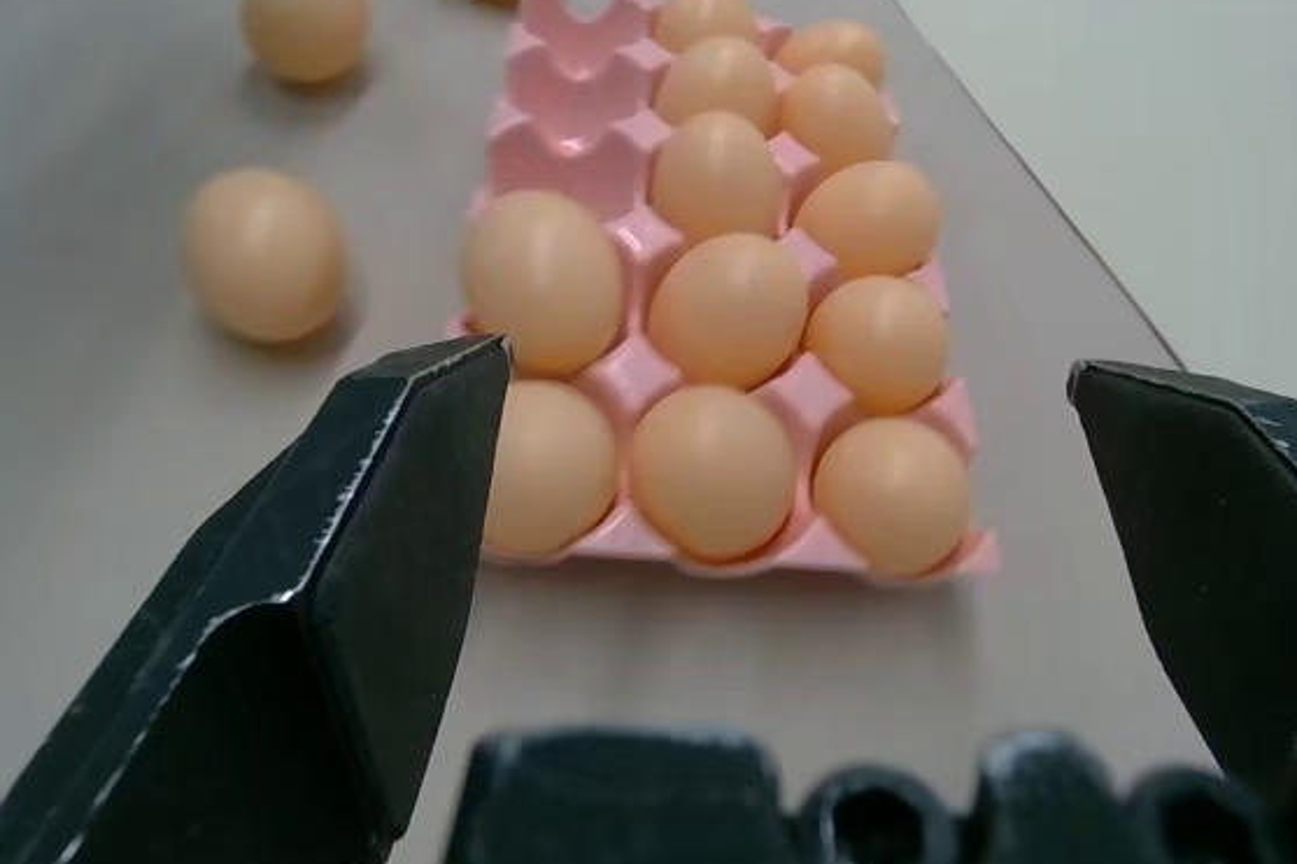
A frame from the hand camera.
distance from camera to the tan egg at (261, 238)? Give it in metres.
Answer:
roughly 0.229 metres
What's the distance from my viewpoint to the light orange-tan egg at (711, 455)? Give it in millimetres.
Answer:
roughly 204 millimetres
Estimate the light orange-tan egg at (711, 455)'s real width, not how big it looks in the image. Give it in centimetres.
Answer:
roughly 4.0 centimetres
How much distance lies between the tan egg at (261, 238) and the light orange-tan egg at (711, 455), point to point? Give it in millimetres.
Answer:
roughly 126 millimetres
